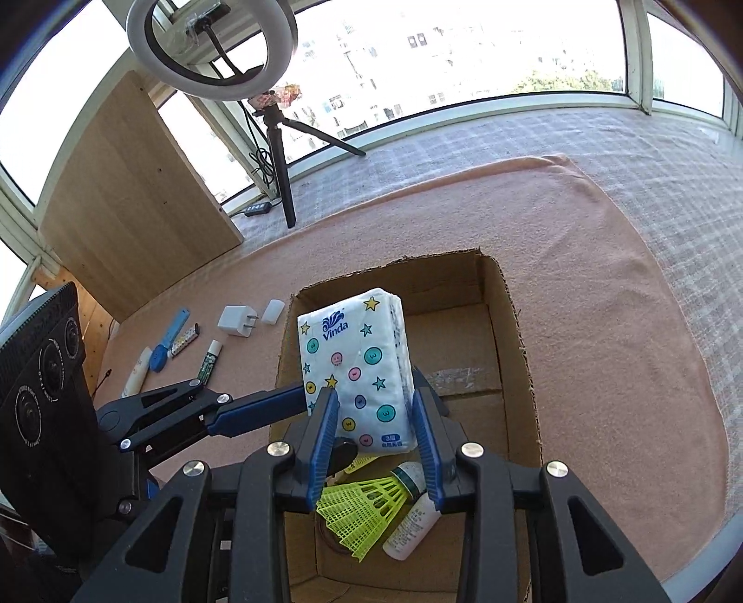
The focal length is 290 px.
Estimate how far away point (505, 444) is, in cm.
18.1
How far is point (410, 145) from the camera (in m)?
0.431
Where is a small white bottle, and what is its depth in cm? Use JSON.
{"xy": [416, 524], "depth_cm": 15.3}
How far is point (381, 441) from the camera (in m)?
0.113
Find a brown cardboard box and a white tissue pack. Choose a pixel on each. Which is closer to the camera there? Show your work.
Brown cardboard box: at (465, 344), depth: about 22.8 cm
White tissue pack: at (352, 342), depth: about 12.8 cm
Comparison: 12.8 < 22.8
Closer: white tissue pack
